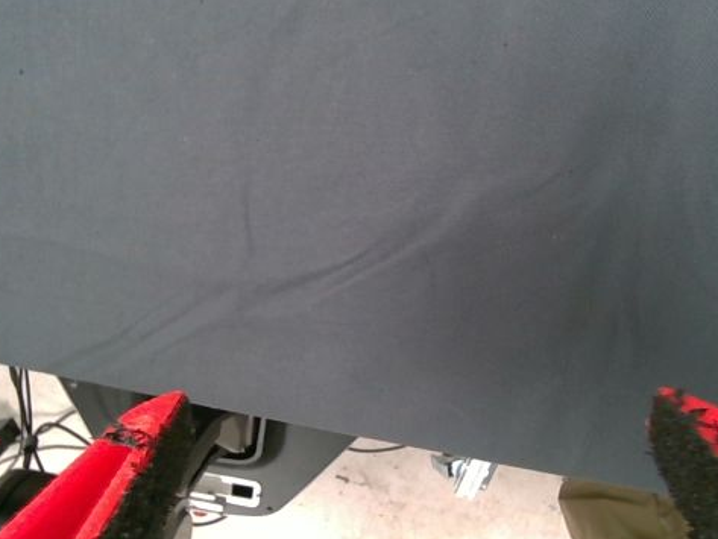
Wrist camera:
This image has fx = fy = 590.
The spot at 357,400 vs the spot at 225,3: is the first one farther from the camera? yes
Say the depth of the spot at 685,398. Along the camera's viewing axis, the spot at 685,398 is 0.088 metres out.
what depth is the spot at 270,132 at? Looking through the camera, the spot at 270,132 is about 0.234 metres away.
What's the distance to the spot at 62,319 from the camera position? Along the camera's viewing axis, the spot at 62,319 is 0.278 metres out.
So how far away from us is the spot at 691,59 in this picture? The camera's distance to the spot at 691,59 comes out to 0.204 metres.
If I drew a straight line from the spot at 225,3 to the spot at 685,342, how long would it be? Going straight from the spot at 225,3 to the spot at 685,342 covers 0.236 metres.
